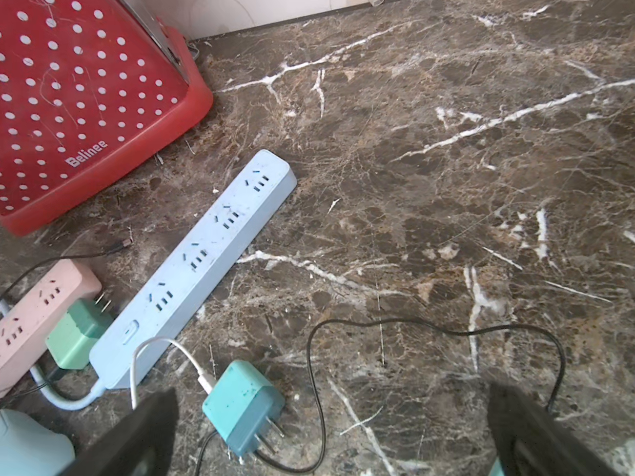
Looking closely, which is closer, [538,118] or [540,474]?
[540,474]

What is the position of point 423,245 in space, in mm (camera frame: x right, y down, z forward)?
(90, 5, 272)

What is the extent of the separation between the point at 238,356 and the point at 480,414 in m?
0.187

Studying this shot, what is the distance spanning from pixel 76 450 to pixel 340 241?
280 millimetres

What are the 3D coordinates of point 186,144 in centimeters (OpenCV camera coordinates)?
(-15.9, -10.7, 40.2)

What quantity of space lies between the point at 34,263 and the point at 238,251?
0.269 m

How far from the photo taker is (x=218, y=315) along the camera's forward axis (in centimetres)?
30.6

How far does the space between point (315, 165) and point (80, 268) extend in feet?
0.831

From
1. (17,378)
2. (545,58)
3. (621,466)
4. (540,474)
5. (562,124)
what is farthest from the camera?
(17,378)

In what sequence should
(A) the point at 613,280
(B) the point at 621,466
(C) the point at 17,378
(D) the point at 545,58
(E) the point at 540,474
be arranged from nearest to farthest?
(E) the point at 540,474
(B) the point at 621,466
(A) the point at 613,280
(D) the point at 545,58
(C) the point at 17,378

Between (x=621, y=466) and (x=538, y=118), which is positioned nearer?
(x=621, y=466)

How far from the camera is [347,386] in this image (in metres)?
0.252

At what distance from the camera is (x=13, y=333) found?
0.324m

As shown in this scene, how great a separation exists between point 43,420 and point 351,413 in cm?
28.7

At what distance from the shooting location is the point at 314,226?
31.1 cm

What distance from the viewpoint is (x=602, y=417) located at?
20.0 cm

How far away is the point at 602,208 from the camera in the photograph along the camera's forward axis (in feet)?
0.791

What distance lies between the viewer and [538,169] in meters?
0.266

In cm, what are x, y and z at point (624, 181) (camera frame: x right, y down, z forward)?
(24.1, -4.2, 24.3)

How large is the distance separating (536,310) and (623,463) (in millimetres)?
88

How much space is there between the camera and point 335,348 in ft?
0.866

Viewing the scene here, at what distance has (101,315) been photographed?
0.325 metres

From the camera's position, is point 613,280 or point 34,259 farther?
point 34,259
